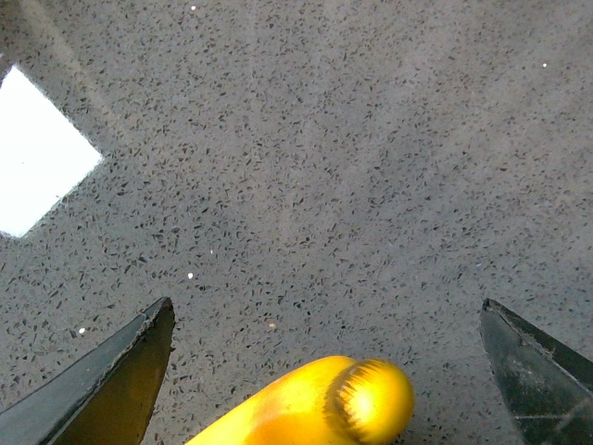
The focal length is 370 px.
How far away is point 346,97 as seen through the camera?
0.203 m

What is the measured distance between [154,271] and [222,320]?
0.039 metres

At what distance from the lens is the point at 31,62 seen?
7.68 inches

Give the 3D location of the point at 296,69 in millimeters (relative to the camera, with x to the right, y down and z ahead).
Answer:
(0, -88, 206)

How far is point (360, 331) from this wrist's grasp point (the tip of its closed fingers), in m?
0.073

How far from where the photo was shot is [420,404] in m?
0.159

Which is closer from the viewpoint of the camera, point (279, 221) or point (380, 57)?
point (279, 221)

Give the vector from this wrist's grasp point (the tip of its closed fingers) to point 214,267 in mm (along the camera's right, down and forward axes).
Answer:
(-46, -4, 69)

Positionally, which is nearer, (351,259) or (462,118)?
(351,259)

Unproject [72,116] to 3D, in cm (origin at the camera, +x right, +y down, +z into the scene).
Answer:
(-11.5, -5.7, 18.8)

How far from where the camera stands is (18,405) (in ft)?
0.203

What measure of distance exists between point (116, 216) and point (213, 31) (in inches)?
4.69

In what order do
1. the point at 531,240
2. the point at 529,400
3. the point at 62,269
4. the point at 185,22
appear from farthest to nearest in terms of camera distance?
the point at 185,22, the point at 531,240, the point at 62,269, the point at 529,400

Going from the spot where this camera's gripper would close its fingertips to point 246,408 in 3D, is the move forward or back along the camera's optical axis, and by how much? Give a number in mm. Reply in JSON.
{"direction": "forward", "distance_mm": 20}

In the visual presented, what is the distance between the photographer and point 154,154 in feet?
0.605

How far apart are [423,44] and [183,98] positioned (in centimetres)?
14.4

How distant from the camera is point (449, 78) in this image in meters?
0.212

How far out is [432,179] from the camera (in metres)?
0.191

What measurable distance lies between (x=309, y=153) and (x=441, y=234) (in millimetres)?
78

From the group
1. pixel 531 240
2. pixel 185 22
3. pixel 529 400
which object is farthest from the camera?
pixel 185 22

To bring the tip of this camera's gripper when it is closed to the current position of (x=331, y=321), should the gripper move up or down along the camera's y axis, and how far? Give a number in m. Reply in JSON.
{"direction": "down", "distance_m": 0.020}

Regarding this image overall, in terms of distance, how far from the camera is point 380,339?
166mm

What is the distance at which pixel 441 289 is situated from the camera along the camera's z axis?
0.174 meters

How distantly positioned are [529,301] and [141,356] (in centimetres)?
17.4

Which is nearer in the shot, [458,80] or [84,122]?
[84,122]

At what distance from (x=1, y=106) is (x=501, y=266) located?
0.865 feet

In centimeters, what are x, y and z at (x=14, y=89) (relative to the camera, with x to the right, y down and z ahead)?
(-14.7, -7.1, 19.0)
